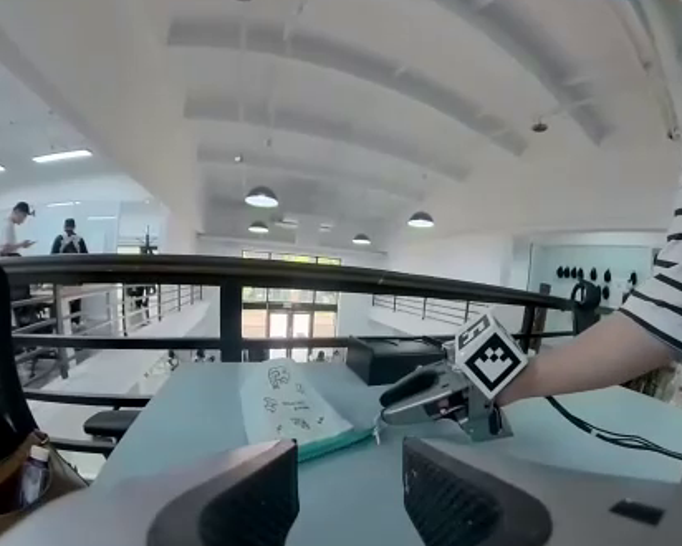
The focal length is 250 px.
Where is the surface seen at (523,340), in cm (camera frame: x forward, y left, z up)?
(115.8, -101.7, -33.8)

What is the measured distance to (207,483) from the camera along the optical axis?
0.046 meters

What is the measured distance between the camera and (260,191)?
4.041m

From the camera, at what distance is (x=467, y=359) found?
256mm

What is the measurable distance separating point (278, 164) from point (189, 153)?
5.868ft

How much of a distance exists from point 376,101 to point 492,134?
2.141m

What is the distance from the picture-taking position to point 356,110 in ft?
12.797

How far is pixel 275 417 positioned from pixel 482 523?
294mm

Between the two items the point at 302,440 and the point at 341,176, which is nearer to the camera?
the point at 302,440

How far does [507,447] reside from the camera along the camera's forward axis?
10.68 inches

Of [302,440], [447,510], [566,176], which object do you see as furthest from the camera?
[566,176]

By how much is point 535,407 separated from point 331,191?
6.186m

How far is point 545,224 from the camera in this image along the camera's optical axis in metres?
4.219

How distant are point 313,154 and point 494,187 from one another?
389.1 centimetres

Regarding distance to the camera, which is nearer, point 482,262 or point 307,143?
point 307,143

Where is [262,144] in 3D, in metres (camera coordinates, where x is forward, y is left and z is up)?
(4.627, 1.497, 2.499)

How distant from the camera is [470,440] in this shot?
29.5cm

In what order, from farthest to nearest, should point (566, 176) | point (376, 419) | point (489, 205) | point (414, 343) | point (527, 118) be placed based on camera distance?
point (489, 205), point (566, 176), point (527, 118), point (414, 343), point (376, 419)

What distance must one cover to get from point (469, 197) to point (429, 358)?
609.2 centimetres

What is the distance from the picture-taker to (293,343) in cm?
72.6

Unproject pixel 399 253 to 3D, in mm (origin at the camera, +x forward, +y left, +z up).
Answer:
(7071, -1660, 566)

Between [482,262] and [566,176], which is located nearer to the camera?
[566,176]

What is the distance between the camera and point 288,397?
12.86 inches
